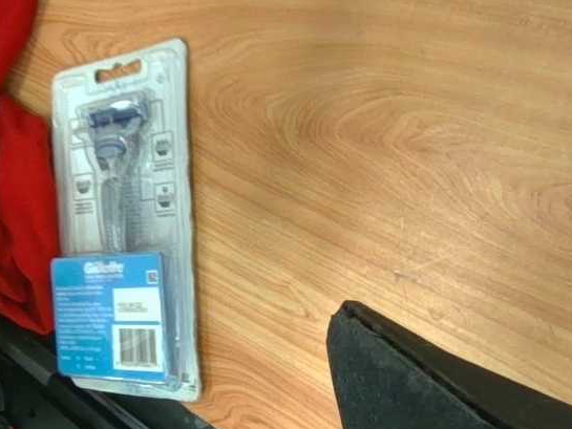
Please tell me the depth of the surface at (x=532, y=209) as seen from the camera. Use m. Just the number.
0.291
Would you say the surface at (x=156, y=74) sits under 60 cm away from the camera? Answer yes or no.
yes
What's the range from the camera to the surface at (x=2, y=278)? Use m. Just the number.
0.388
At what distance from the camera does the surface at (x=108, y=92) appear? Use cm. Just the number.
39.3
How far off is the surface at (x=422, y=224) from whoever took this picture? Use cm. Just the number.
31.0
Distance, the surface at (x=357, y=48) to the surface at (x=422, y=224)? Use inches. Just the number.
3.4
